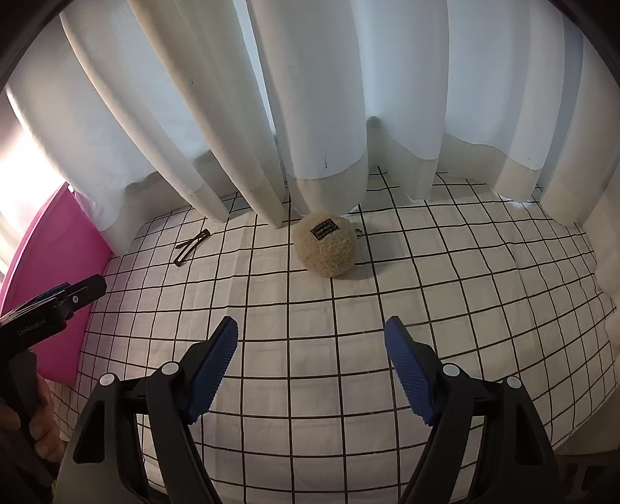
1. Camera-wise, the surface at (x=270, y=96) or the surface at (x=491, y=130), which is closer? Format: JSON
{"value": "surface at (x=270, y=96)"}
2. Camera-wise, the surface at (x=421, y=179) or the surface at (x=297, y=449), which is closer? Format: JSON
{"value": "surface at (x=297, y=449)"}
3. Camera-wise, the surface at (x=325, y=203) or the surface at (x=338, y=439), which is closer? Format: JSON
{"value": "surface at (x=338, y=439)"}
4. depth from camera for the surface at (x=488, y=297)
Report lengths in cm. Format: JSON
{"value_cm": 20.7}
5. For the log: distance between the surface at (x=421, y=179) and the surface at (x=297, y=449) (cm)? Format: JSON
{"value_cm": 32.4}
